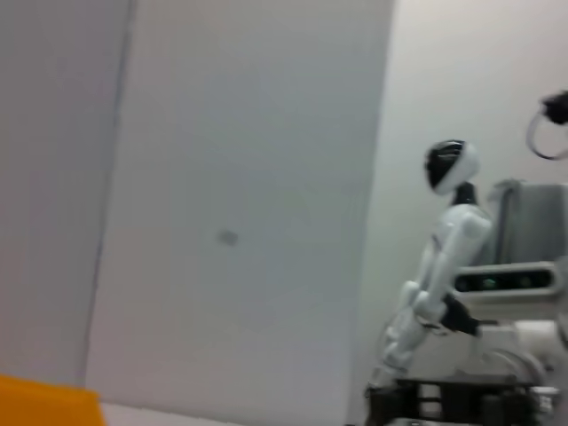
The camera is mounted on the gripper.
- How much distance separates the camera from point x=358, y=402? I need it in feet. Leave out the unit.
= 8.4
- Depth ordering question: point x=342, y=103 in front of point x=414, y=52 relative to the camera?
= yes
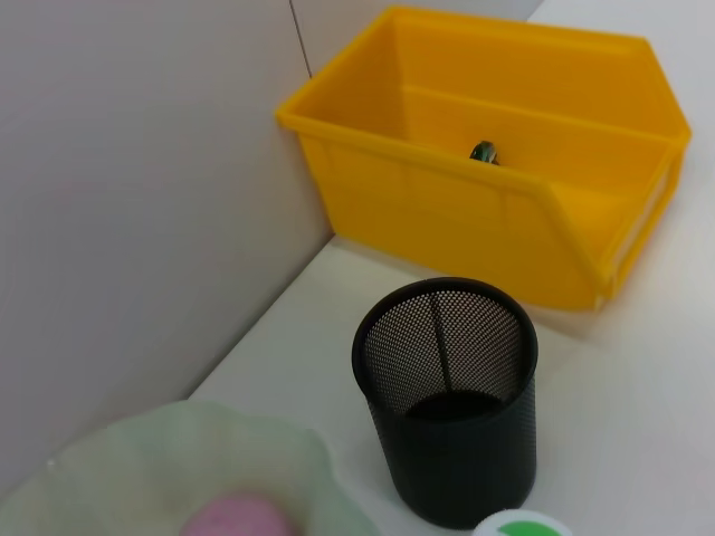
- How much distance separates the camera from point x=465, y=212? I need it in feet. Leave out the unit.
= 1.3
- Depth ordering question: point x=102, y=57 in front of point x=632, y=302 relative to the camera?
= yes
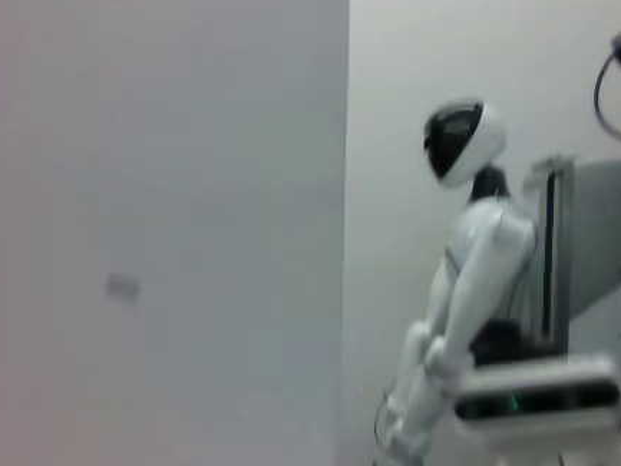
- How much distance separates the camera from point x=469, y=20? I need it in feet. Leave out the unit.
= 8.4
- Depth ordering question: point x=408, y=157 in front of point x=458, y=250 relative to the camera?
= no
